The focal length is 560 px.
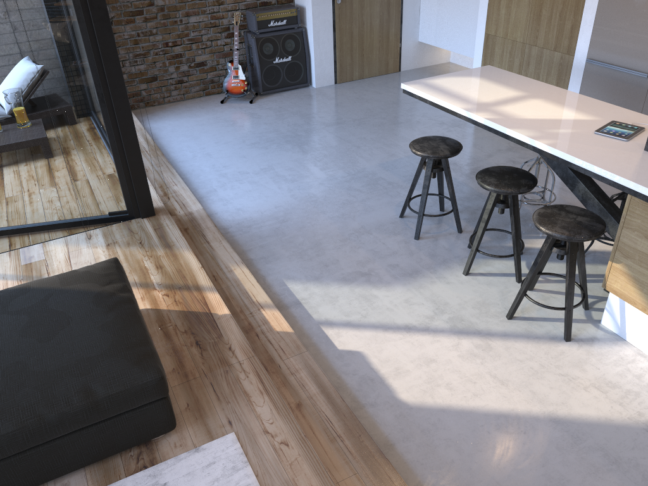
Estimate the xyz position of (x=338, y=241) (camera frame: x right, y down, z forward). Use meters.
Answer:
(0.10, -0.07, 3.99)

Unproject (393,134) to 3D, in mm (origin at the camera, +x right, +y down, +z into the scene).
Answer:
(704, -1179, 5647)

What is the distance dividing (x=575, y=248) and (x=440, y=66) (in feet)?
17.7

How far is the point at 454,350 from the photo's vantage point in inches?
119

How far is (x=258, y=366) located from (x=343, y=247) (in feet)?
4.71

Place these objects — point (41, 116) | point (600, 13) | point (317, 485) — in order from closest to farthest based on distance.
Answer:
point (317, 485) → point (41, 116) → point (600, 13)

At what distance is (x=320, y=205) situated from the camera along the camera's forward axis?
445cm

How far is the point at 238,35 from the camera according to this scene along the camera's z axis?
6761 mm

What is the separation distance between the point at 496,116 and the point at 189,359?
228 cm

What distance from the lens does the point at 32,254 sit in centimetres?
363

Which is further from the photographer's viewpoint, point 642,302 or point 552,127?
point 552,127

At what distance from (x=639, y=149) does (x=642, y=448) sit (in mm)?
1491

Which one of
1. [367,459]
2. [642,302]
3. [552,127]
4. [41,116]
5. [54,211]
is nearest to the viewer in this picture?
[367,459]

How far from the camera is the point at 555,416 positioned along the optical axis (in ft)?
8.61

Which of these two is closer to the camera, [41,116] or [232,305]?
[232,305]

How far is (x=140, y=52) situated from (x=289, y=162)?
8.33 feet

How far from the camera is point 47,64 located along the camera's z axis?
11.1ft

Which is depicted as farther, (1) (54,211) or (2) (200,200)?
(2) (200,200)

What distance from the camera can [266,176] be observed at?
4935 mm

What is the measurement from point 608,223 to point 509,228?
87 cm

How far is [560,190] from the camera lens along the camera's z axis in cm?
450

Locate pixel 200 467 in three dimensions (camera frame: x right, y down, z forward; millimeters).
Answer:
(-491, 858, 2226)

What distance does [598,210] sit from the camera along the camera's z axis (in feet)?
10.8
